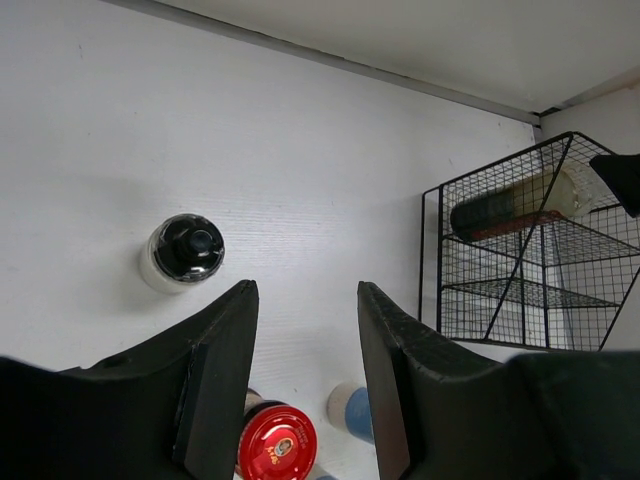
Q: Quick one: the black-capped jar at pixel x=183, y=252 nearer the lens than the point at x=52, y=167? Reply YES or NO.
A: YES
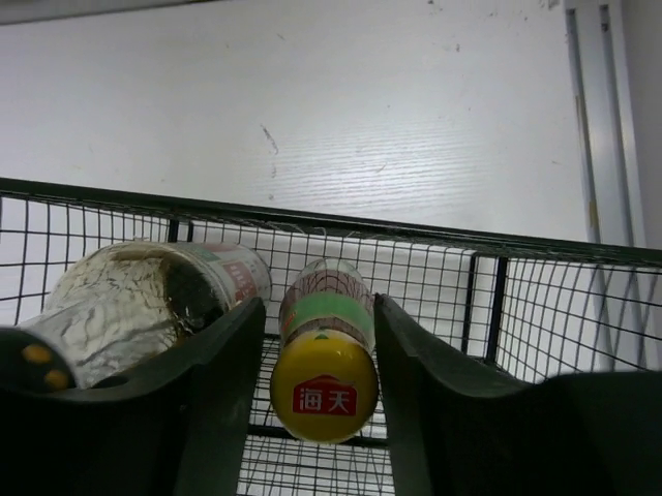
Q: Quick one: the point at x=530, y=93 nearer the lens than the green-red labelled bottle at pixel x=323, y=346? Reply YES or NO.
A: NO
